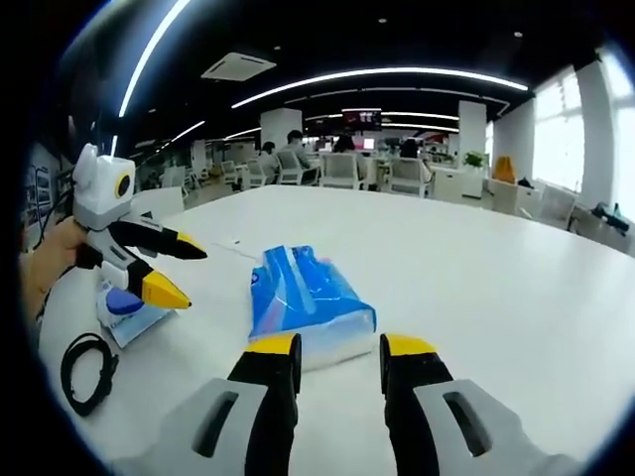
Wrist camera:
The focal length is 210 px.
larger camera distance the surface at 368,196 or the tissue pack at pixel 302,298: The surface at 368,196.
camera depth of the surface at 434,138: 4.82 m.
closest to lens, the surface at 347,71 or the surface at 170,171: The surface at 170,171.
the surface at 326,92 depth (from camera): 4.21 m.
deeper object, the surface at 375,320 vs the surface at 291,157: The surface at 291,157.
